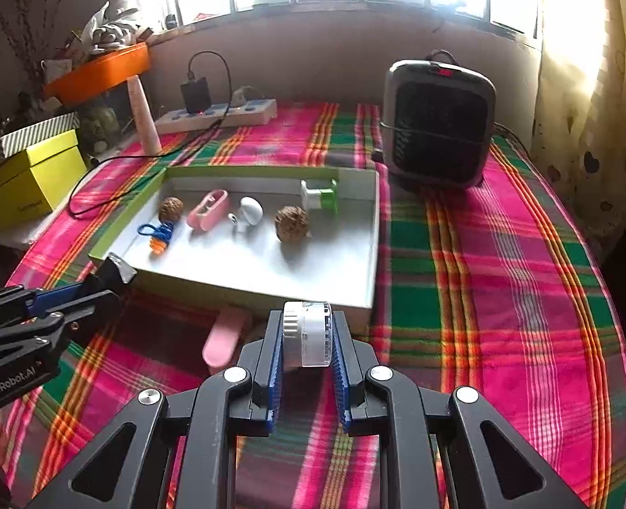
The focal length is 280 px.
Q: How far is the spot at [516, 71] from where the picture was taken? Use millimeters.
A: 394 mm
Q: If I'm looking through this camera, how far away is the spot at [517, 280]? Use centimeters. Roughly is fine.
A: 19 cm
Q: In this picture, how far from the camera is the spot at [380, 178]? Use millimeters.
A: 303 mm
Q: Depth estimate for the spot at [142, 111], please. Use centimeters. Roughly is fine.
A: 35 cm
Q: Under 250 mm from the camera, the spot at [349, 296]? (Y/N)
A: Y
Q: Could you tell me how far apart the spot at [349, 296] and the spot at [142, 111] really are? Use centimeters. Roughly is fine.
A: 42 cm
